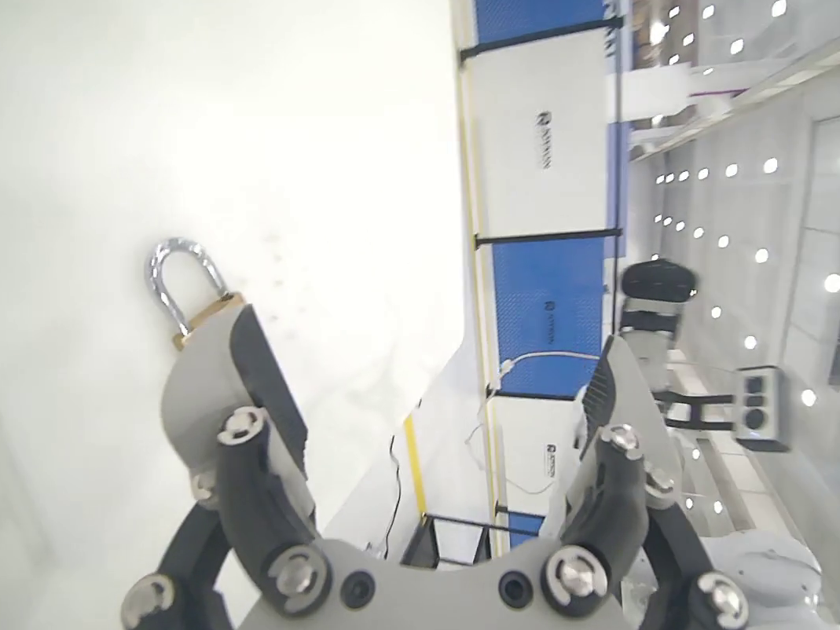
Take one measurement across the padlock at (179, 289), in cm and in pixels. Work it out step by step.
Physical size: about 3.5 cm
Endpoints: (160, 304), (214, 264)
Size in the image = sqrt((214 - 160)^2 + (304 - 264)^2) = 67 px
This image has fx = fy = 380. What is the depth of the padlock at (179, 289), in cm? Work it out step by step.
Depth = focal length * physical size / size in the image = 380 * 3.5 / 67 = 19.9 cm
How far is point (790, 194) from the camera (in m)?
7.625
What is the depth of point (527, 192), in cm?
296.3
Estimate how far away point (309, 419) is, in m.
0.306
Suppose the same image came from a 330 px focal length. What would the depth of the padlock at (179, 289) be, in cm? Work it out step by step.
Depth = focal length * physical size / size in the image = 330 * 3.5 / 67 = 17.2 cm
